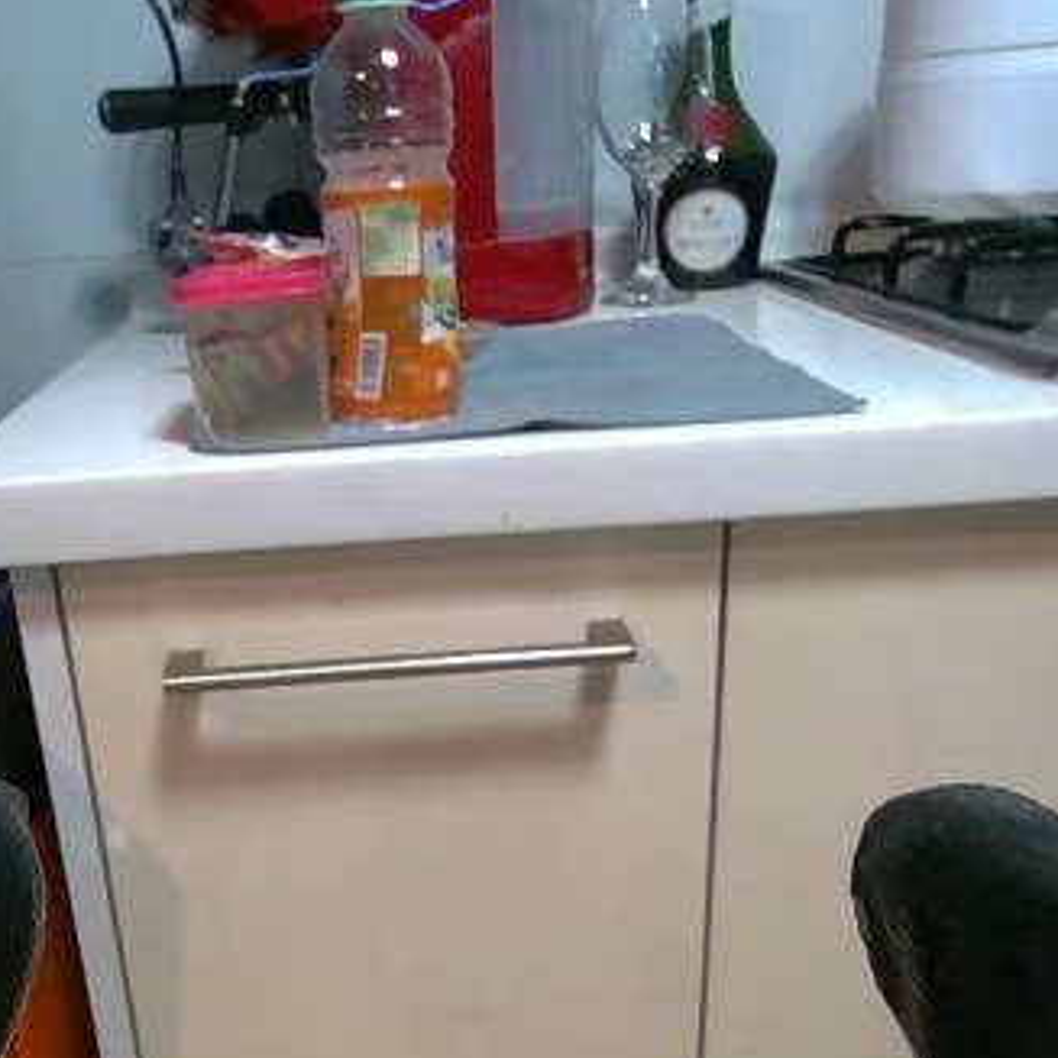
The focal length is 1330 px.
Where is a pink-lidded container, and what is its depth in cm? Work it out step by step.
Position in the image: (253, 312)
Opposite edges: (248, 261), (253, 445)
Apparent span = sqrt((253 - 248)^2 + (445 - 261)^2) = 184 px
Physical span ≈ 7.4 cm
Depth = focal length * physical span / apparent span = 1330 * 7.4 / 184 = 53.5 cm
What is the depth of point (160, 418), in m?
0.642
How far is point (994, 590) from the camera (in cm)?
56.8
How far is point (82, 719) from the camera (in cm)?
59.5
